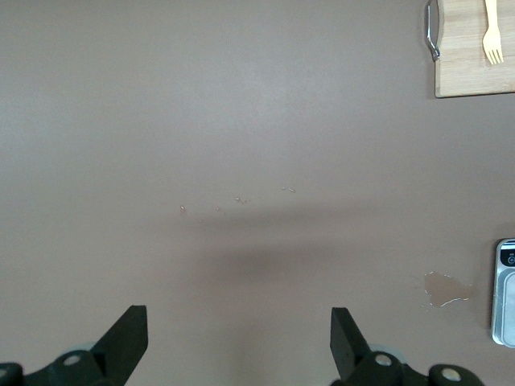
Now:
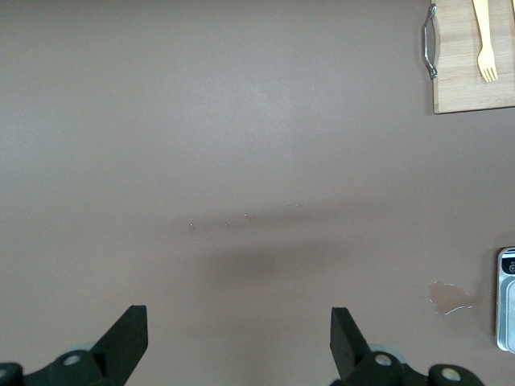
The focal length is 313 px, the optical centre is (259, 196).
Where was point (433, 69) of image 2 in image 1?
[435, 50]
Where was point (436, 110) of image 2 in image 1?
[437, 94]
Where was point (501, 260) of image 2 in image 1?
[500, 251]
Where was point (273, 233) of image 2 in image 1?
[266, 218]
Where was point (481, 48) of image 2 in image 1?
[487, 29]
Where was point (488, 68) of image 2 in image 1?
[494, 50]
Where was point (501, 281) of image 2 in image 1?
[499, 273]
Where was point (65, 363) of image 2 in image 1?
on the gripper
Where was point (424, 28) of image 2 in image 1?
[428, 7]
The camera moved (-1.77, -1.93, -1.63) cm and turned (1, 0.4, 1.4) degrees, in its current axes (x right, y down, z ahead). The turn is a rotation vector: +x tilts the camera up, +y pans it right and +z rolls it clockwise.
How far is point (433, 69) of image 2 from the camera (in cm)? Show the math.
In image 1: (435, 50)
Lens distortion: small
Without the rotation = (435, 50) rotated by (-1, -0.4, -1.4) degrees = (427, 53)
Parallax in y = 53 − 69 = -16 px
Pixels from centre = 53 − 196 = -143 px
Depth = (focal length × move down − pixels from centre × move ahead) / parallax = (313 × (-1.93) − (-143) × (-1.63)) / (-16) = (-604.09 − 233.09) / (-16) = -837.18 / (-16) = 52.3 cm
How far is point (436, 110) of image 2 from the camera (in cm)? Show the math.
In image 1: (437, 94)
Lens distortion: small
Without the rotation = (437, 94) rotated by (-1, -0.4, -1.4) degrees = (431, 96)
Parallax in y = 96 − 110 = -14 px
Pixels from centre = 96 − 196 = -100 px
Depth = (focal length × move down − pixels from centre × move ahead) / parallax = (313 × (-1.93) − (-100) × (-1.63)) / (-14) = (-604.09 − 163) / (-14) = -767.09 / (-14) = 54.8 cm
